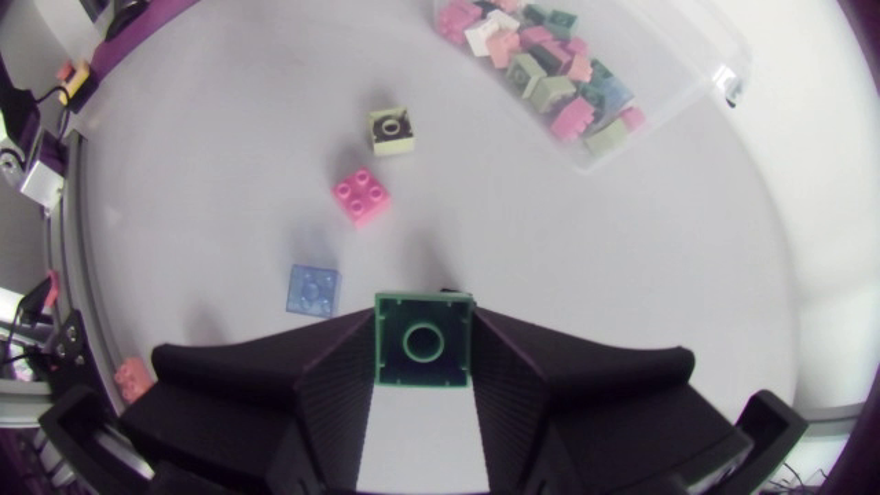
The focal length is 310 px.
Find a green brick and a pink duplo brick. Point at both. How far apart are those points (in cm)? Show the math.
Green brick: at (422, 321), depth ≈ 10.3 cm
Pink duplo brick: at (362, 194), depth ≈ 21.3 cm
Difference across the image ≈ 7.1 cm
Depth difference = 21.3 - 10.3 = 11.0 cm
Straight-line distance = √(difference across the image² + depth difference²) = √(7.1² + 11.0²) = 13.1 cm
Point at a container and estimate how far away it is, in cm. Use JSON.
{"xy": [655, 54], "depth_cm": 11.7}
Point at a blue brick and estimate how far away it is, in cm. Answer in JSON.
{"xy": [312, 294], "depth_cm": 18.8}
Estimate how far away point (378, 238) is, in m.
0.22
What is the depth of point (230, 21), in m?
0.29
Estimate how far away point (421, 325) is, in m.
0.10
